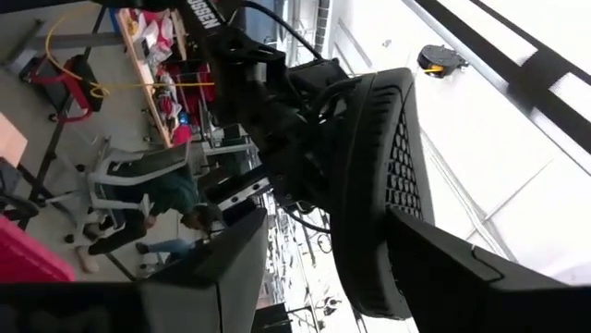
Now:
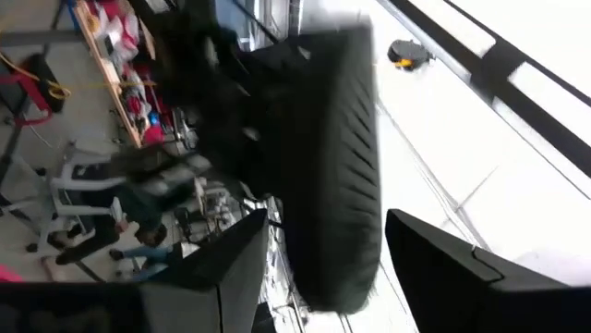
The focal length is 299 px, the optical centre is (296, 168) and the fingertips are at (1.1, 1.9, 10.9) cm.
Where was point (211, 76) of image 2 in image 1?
[261, 96]
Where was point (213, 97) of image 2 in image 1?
[267, 119]
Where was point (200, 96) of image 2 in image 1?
[257, 118]
